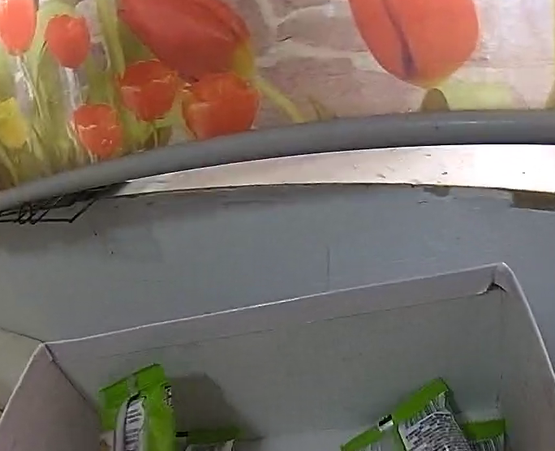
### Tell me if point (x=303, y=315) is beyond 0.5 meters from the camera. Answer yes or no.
No.

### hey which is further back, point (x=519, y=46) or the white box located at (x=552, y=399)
That would be point (x=519, y=46).

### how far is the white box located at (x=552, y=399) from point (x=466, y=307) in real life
Somewhere around 0.083 meters.

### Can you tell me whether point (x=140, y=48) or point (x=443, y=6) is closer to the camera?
It's point (x=443, y=6).

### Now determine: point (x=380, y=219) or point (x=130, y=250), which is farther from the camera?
Point (x=130, y=250) is further away.

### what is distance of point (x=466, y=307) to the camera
I'd say 0.244 meters.

